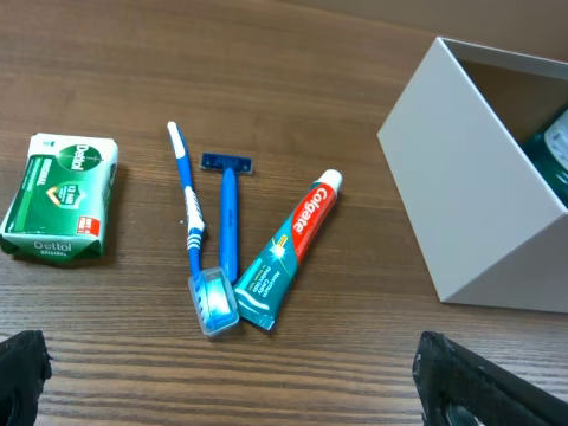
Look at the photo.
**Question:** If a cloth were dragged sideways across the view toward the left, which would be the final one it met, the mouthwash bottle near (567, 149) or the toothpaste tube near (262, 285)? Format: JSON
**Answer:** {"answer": "the toothpaste tube"}

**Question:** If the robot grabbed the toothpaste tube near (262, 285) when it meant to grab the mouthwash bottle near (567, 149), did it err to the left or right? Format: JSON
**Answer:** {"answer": "left"}

